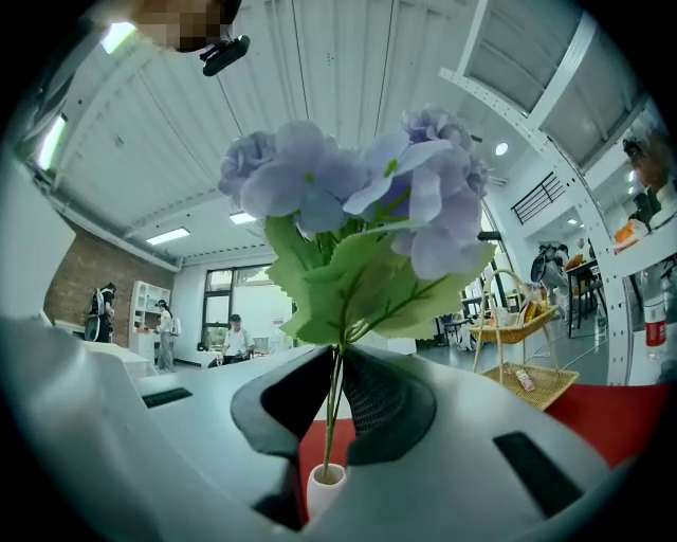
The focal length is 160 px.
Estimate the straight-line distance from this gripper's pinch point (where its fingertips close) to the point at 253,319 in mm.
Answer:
3845

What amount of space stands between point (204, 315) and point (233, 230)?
2.445m

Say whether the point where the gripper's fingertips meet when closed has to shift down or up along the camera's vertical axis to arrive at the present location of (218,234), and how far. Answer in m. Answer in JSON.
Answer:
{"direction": "up", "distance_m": 0.758}

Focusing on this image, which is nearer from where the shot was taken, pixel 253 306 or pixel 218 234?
pixel 218 234

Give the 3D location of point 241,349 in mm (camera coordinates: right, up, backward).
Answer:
(-1573, -1315, -2182)

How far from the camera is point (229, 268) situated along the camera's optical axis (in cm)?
371.0

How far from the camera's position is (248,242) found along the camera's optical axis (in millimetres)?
3344

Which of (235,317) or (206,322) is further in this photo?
(206,322)

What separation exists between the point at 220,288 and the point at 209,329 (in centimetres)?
109.1

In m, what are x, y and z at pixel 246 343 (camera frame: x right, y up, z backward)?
(-1.582, -1.289, -2.373)

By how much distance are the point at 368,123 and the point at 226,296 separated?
4421mm

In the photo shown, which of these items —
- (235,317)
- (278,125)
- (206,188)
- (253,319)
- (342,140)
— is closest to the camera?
(278,125)

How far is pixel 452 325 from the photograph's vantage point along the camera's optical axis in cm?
237.7

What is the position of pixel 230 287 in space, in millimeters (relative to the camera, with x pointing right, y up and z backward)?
(-2747, -482, -3556)

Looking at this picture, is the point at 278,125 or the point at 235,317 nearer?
the point at 278,125

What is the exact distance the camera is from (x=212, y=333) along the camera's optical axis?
3.197 meters

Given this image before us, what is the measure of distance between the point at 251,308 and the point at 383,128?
400.9cm

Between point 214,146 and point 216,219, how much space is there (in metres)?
1.492

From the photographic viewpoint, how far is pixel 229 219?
250.0 centimetres

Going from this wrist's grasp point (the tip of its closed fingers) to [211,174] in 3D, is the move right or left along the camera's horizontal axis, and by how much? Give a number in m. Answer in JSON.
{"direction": "left", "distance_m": 1.670}

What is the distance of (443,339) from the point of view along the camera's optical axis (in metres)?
2.503

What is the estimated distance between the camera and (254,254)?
3.538 m

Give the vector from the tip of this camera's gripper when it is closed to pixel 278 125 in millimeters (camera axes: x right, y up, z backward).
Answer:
(-618, 1525, -1158)

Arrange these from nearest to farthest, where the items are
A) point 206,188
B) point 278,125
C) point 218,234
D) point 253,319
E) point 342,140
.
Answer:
point 278,125 < point 342,140 < point 206,188 < point 218,234 < point 253,319

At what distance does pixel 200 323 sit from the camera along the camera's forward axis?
308.4 centimetres

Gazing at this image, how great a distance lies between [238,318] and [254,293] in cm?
106.2

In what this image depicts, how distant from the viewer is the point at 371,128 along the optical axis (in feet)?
4.586
